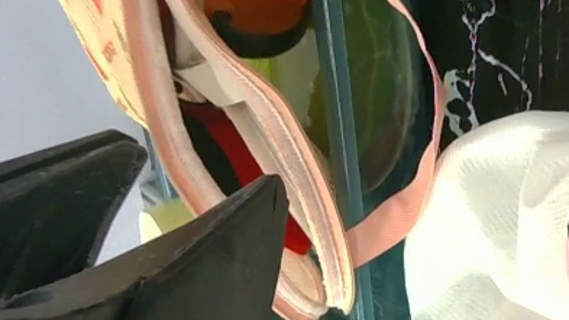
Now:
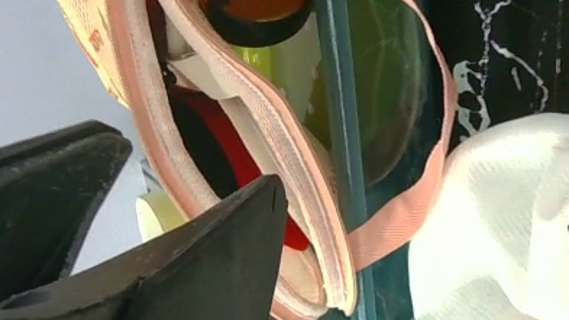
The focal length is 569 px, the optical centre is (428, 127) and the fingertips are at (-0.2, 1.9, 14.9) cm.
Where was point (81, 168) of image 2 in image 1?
[102, 174]
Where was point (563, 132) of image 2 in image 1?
[545, 127]
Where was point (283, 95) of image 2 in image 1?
[285, 98]
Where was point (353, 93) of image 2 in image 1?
[350, 101]
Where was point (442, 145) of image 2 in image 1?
[433, 145]
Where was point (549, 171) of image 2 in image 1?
[533, 165]
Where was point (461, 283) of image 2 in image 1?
[455, 280]
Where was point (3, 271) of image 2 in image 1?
[31, 270]
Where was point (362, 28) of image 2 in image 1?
[357, 42]
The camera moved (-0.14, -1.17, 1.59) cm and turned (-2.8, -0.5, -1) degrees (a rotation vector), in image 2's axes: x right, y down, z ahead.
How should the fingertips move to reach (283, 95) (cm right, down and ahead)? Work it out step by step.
In image 1: (285, 98)
Lens distortion: small
Corrected for the turn = (285, 98) rotated by (2.8, 0.5, 1) degrees = (291, 68)
Parallax in y = 68 - 95 = -27 px
Pixels from centre = 68 - 127 = -59 px
Depth = (focal length * move down - pixels from centre * move ahead) / parallax = (569 * (-1.17) - (-59) * 1.59) / (-27) = (-665.73 - (-93.81)) / (-27) = -571.92 / (-27) = 21.2 cm
Right of the camera = (x - centre x) * depth / focal length = (283 - 428) * 21.2 / 569 = -5.4 cm
Down from the camera = (y - centre y) * depth / focal length = (95 - 127) * 21.2 / 569 = -1.2 cm
From the fingertips = (right, down, depth) - fingertips = (-5.4, -1.2, 21.2) - (-0.2, 1.9, 14.9) = (-5.2, -3.1, 6.3) cm
If I closed now, would that point be between the fingertips? no
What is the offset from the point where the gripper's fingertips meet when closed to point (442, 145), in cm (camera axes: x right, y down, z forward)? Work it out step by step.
In image 1: (433, 145)
Lens distortion: small
Corrected for the turn = (433, 145) rotated by (2.8, 0.5, 1) degrees = (438, 117)
Parallax in y = 117 - 145 = -28 px
Pixels from centre = 117 - 127 = -10 px
Depth = (focal length * move down - pixels from centre * move ahead) / parallax = (569 * (-1.17) - (-10) * 1.59) / (-28) = (-665.73 - (-15.9)) / (-28) = -649.83 / (-28) = 23.2 cm
Right of the camera = (x - centre x) * depth / focal length = (442 - 428) * 23.2 / 569 = 0.6 cm
Down from the camera = (y - centre y) * depth / focal length = (145 - 127) * 23.2 / 569 = 0.7 cm
From the fingertips = (right, down, depth) - fingertips = (0.6, 0.7, 23.2) - (-0.2, 1.9, 14.9) = (0.8, -1.2, 8.3) cm
If I closed now, would that point be between the fingertips? no
